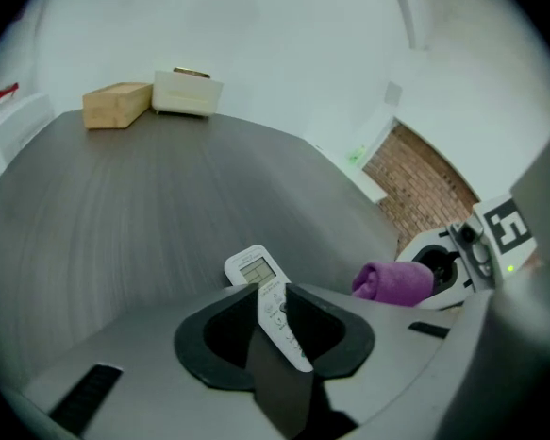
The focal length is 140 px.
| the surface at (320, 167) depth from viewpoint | 22.0 inches |
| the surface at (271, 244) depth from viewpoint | 7.5 inches |
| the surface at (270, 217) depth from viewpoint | 8.8 inches |
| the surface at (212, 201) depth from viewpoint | 7.5 inches |
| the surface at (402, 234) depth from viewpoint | 48.1 inches |
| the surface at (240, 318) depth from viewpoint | 3.2 inches |
